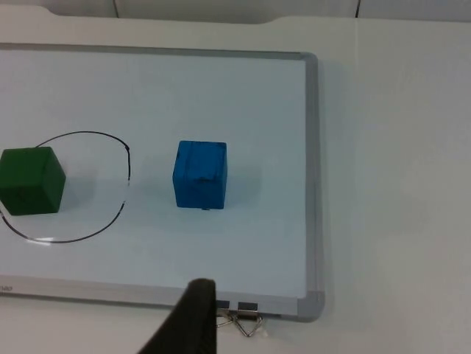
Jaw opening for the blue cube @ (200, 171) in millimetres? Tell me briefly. A grasp on the blue cube @ (200, 171) requires a jaw opening of about 52 millimetres.
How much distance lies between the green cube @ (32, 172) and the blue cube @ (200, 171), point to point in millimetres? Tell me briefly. The blue cube @ (200, 171) lies at a distance from the green cube @ (32, 172) of about 163 millimetres.
